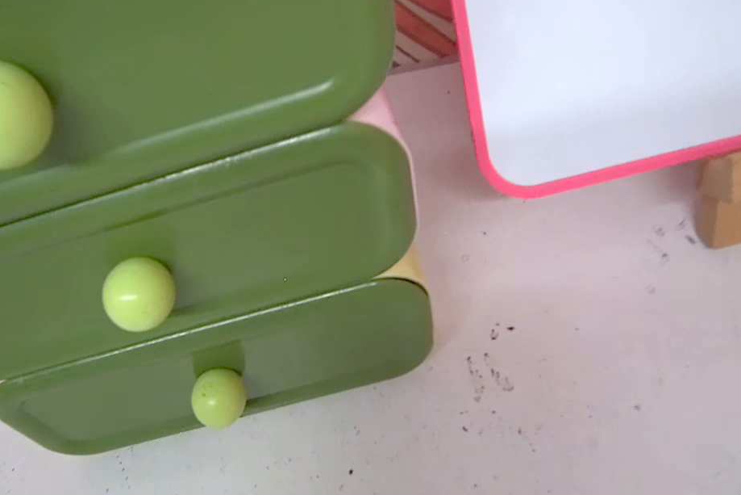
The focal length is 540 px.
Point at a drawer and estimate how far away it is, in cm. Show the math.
Pixel: (341, 340)
Endpoints: (18, 429), (430, 316)
Size in the image = sqrt((430 - 18)**2 + (429 - 316)**2) = 427 px
Physical size ~ 19.5 cm
Depth = focal length * physical size / size in the image = 540 * 19.5 / 427 = 24.7 cm
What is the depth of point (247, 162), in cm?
16.8
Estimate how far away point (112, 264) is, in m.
0.186
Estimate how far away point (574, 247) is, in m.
0.297
